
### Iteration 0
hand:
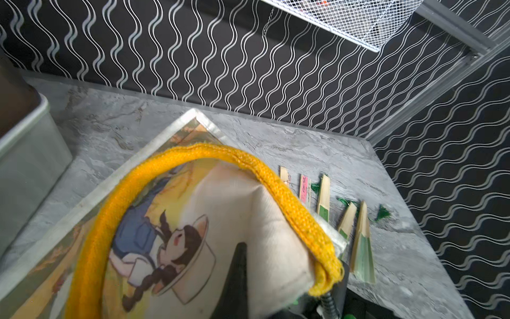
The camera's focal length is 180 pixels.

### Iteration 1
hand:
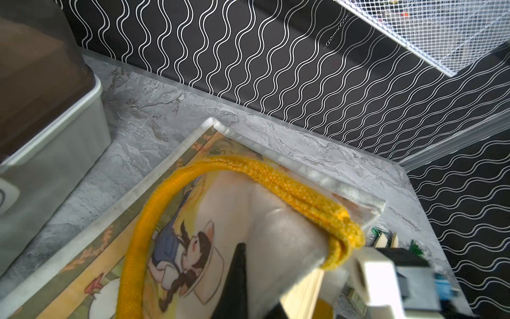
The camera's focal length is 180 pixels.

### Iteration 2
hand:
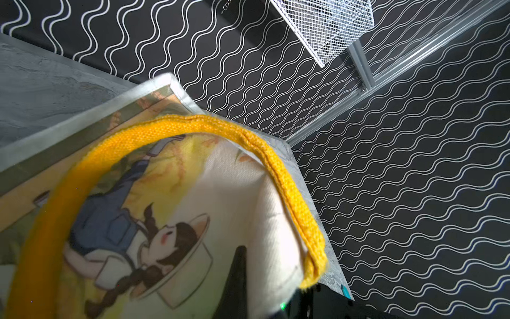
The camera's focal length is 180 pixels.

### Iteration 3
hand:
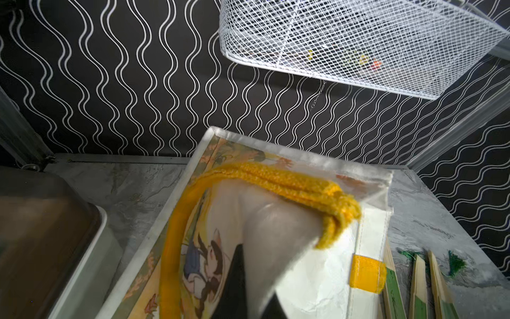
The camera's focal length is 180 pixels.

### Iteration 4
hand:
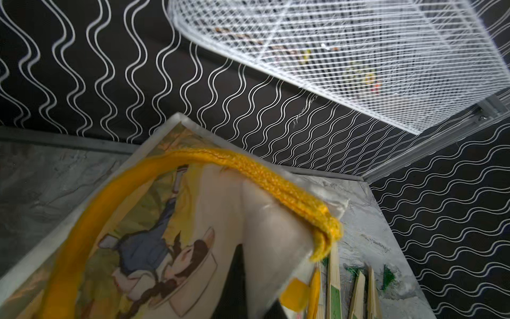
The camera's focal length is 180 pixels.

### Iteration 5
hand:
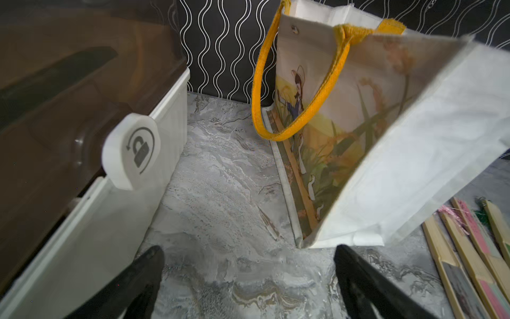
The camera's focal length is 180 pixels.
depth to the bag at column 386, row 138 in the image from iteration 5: 14 cm
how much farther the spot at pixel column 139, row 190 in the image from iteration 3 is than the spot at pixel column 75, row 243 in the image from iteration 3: 20 cm
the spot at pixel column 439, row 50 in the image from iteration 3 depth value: 25 cm
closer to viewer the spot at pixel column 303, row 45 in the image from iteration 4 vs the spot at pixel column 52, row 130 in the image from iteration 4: The spot at pixel column 303, row 45 in the image from iteration 4
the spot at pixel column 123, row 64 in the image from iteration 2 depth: 37 cm
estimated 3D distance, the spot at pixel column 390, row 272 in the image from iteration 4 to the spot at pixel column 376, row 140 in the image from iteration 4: 37 cm
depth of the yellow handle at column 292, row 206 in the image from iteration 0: 9 cm
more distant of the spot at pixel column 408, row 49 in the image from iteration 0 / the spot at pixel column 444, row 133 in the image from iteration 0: The spot at pixel column 444, row 133 in the image from iteration 0
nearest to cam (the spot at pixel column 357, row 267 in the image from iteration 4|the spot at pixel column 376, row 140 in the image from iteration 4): The spot at pixel column 357, row 267 in the image from iteration 4
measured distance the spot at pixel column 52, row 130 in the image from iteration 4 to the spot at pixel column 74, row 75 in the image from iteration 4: 14 cm
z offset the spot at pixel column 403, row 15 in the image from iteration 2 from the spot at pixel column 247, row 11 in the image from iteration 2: 14 cm
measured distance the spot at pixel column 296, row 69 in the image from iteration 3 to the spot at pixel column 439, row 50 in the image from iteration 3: 21 cm
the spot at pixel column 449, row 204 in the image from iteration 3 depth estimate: 63 cm
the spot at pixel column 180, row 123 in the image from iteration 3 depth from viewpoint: 42 cm
